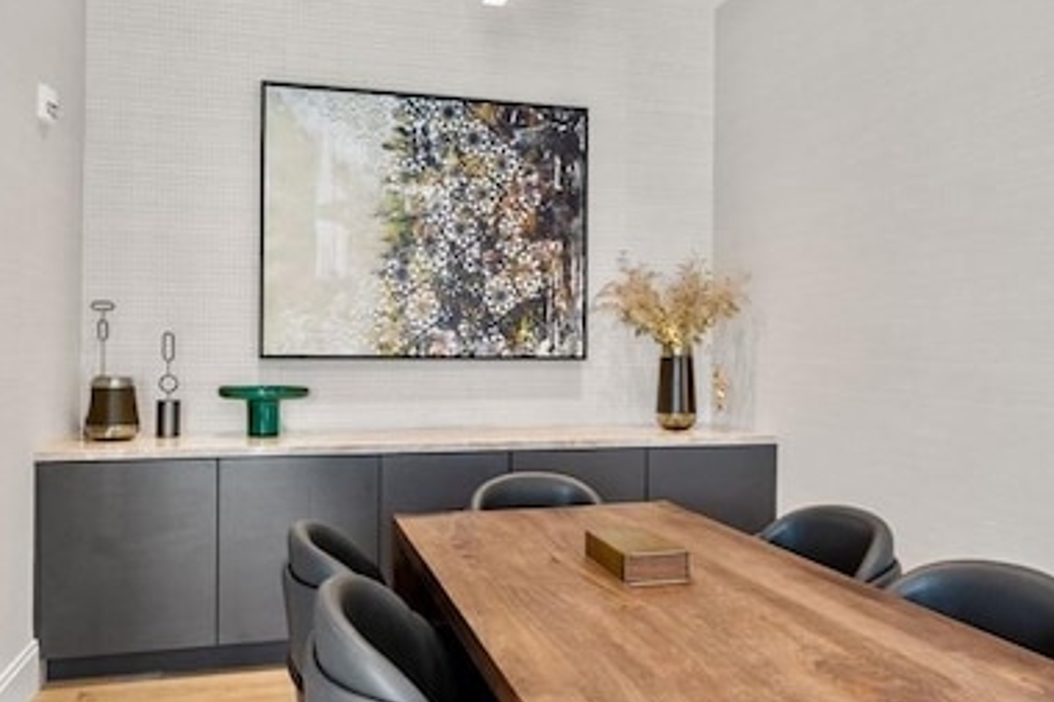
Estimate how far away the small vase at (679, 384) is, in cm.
403.1
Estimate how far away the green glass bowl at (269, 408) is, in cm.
353.3
